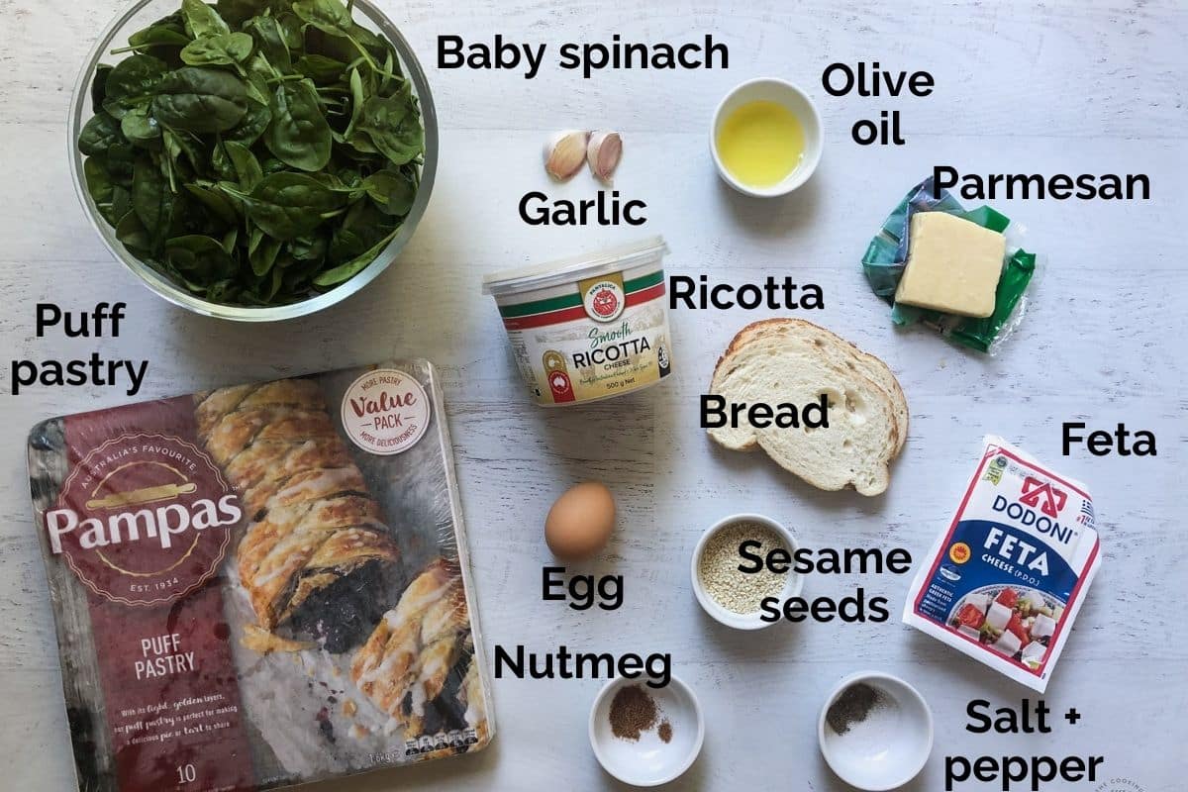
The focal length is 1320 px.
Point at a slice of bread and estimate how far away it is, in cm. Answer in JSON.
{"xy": [801, 384], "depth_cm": 83.6}
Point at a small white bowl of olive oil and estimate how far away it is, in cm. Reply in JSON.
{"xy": [765, 138], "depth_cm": 83.9}
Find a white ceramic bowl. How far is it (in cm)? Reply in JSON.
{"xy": [795, 107], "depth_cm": 83.2}
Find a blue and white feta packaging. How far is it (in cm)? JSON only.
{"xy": [1010, 566], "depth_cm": 83.4}
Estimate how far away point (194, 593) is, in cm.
81.7
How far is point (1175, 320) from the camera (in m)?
0.862
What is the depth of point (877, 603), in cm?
84.9
